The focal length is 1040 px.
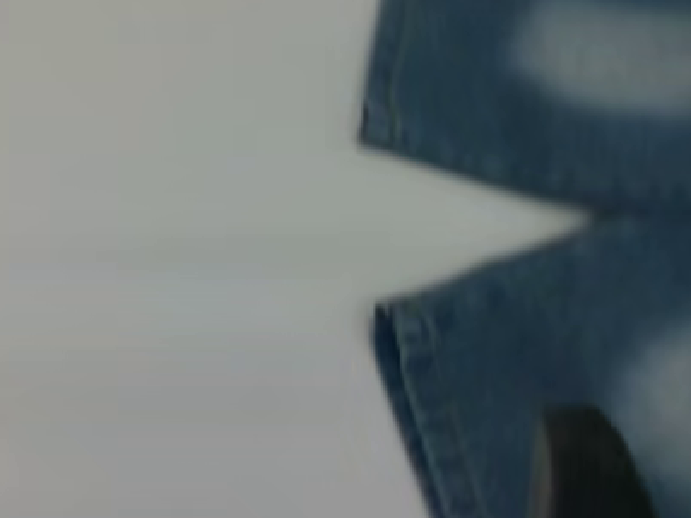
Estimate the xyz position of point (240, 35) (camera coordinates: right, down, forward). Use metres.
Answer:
(-0.061, -0.130, 0.605)

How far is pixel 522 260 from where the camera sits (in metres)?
0.53

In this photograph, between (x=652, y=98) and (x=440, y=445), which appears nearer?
(x=440, y=445)

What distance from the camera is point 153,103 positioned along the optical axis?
0.57 meters

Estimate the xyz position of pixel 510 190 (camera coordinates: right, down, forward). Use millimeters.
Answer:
(89, -37, 562)

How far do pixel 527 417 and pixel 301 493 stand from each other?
0.11 metres

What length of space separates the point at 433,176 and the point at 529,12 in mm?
137

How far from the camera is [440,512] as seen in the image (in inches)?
18.31

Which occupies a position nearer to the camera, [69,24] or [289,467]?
[289,467]

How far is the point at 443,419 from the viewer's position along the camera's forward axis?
0.49 metres

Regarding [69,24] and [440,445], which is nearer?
[440,445]

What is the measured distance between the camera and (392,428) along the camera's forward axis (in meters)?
0.49

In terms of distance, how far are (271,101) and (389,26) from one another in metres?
0.09

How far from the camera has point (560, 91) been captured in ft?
1.96

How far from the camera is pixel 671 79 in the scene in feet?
1.99

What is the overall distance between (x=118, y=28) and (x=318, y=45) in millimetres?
114

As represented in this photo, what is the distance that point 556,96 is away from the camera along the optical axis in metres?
0.59

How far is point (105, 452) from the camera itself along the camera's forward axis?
0.47 m

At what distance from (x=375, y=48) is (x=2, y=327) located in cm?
26.0

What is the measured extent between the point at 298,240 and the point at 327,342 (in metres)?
0.06

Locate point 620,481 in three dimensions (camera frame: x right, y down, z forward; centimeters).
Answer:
(2.7, 2.2, 10.5)
